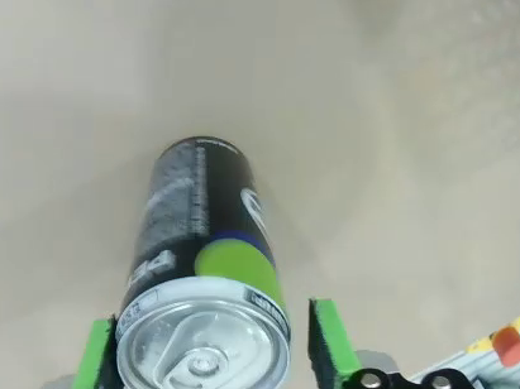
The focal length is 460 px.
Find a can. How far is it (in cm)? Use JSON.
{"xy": [201, 327], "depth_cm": 11.9}
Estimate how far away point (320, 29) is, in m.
0.219
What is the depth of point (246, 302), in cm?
11.8
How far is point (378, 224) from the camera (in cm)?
26.9
